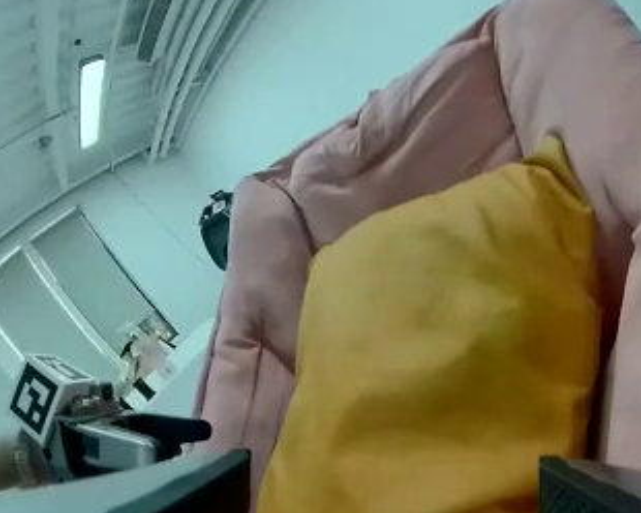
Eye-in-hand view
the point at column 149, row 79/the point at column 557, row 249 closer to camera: point at column 557, row 249
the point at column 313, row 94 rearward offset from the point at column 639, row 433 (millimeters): 2553
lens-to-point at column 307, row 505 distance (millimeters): 184
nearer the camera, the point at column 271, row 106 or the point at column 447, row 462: point at column 447, row 462
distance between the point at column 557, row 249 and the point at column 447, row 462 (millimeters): 161
